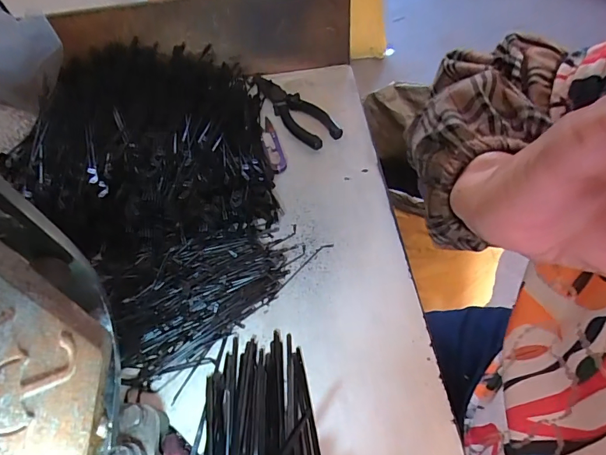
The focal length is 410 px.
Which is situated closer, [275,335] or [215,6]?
[275,335]

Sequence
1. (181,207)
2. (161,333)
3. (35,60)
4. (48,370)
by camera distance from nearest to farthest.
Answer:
(48,370)
(161,333)
(181,207)
(35,60)

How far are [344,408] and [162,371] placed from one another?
156 mm

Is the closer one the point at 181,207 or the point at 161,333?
the point at 161,333

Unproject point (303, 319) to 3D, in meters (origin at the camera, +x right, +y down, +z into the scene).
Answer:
(0.001, 0.083, 0.368)

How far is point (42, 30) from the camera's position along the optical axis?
47.1 cm

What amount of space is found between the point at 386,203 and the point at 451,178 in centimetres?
21.4

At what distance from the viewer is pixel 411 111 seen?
842 millimetres

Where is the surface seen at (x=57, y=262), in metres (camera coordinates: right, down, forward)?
(-0.131, 0.019, 0.218)

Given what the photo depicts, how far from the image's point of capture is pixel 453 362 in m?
0.455

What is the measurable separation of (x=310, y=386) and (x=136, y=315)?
0.166m

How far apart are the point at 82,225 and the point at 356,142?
0.310 metres

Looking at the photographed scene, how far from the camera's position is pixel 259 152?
0.491m

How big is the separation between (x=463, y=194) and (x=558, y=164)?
62 millimetres

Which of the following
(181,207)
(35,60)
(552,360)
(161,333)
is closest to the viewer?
(552,360)

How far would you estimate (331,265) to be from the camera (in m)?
0.396

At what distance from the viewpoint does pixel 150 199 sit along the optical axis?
39.9cm

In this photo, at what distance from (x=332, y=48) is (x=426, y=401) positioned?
1.543 feet

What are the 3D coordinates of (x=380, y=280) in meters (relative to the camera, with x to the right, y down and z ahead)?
(0.072, 0.050, 0.382)

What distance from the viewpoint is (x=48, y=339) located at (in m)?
0.154

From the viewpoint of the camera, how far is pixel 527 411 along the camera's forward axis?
0.298 m

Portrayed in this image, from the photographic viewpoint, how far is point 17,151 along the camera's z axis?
0.461 metres

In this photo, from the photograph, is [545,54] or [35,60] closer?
[545,54]
